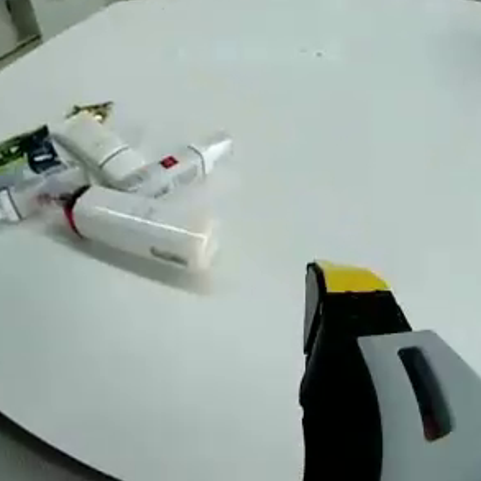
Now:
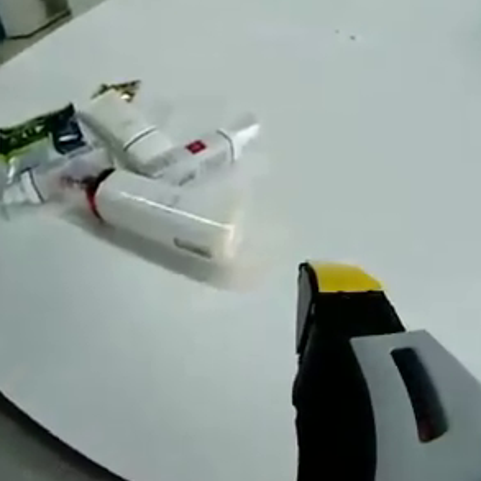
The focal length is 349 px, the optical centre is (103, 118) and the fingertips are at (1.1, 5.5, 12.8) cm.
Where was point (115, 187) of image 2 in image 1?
[92, 203]
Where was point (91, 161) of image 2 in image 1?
[66, 179]
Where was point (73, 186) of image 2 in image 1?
[50, 203]
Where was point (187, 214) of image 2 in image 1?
[163, 225]
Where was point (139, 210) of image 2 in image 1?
[115, 223]
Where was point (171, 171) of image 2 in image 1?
[145, 186]
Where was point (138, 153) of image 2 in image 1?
[113, 170]
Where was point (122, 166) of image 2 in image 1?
[97, 183]
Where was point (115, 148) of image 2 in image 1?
[90, 166]
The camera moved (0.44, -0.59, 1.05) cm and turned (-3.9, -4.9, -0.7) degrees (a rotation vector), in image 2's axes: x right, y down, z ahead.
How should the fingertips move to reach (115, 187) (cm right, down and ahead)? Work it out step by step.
In image 1: (92, 203)
Lens distortion: small
Corrected for the turn = (92, 203) rotated by (3.9, 4.9, 0.7) degrees = (121, 178)
Parallax in y = 178 - 187 = -9 px, too small to triangulate
Depth by eye ≈ 27.9 cm
Right of the camera = (x - centre x) · depth / focal length = (115 - 103) · 27.9 / 349 = 1.0 cm
Down from the camera = (y - centre y) · depth / focal length = (187 - 118) · 27.9 / 349 = 5.5 cm
Offset = (right, down, depth) - fingertips = (1.0, 5.5, 27.9) - (1.1, 5.5, 12.8) = (-0.1, 0.0, 15.1) cm
Between the fingers? no
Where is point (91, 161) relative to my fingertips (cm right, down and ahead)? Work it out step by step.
In image 1: (66, 179)
Lens distortion: small
Corrected for the turn = (66, 179) rotated by (3.9, 4.9, 0.7) degrees = (96, 154)
Parallax in y = 154 - 161 = -7 px, too small to triangulate
Depth by eye ≈ 34.5 cm
Right of the camera = (x - centre x) · depth / focal length = (91 - 103) · 34.5 / 349 = -1.2 cm
Down from the camera = (y - centre y) · depth / focal length = (161 - 118) · 34.5 / 349 = 4.3 cm
Offset = (right, down, depth) - fingertips = (-1.2, 4.3, 34.5) - (1.1, 5.5, 12.8) = (-2.3, -1.2, 21.7) cm
Between the fingers? no
